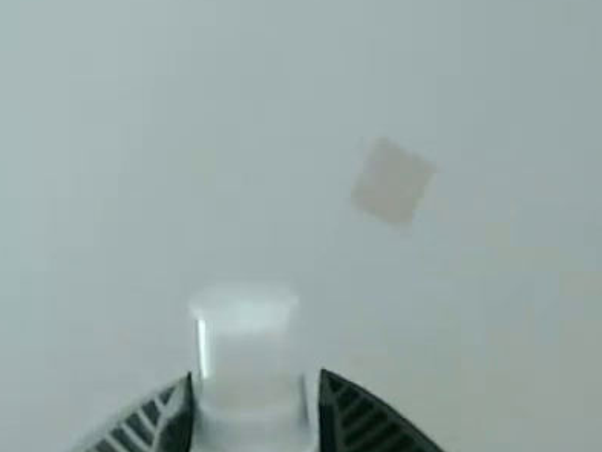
What distance separates the spot at x=506, y=137 from the camera (cm)? Don't use digits. Answer: Fifty-one centimetres
For this image, determine the depth of the spot at x=399, y=333. Give it in cm. Don't use digits. Answer: Fifty-four centimetres
Depth of the spot at x=550, y=210 from the viewer (cm)? Don't use digits. Answer: Fifty-three centimetres
